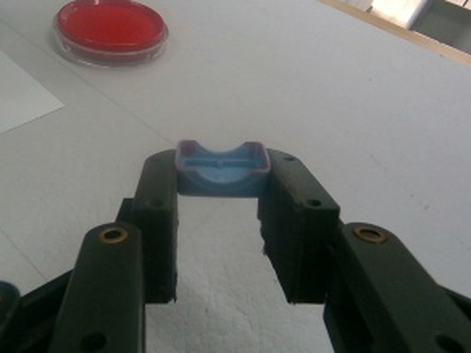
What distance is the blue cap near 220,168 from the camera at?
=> 3.2 inches
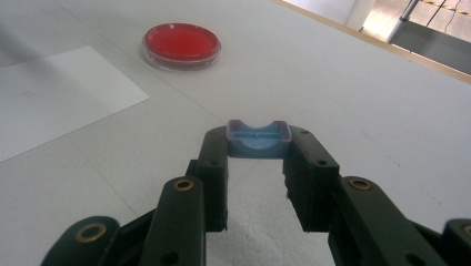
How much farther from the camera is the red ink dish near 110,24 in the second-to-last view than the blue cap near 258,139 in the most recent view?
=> 6.4 inches
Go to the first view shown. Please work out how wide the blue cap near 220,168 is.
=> 0.4 inches
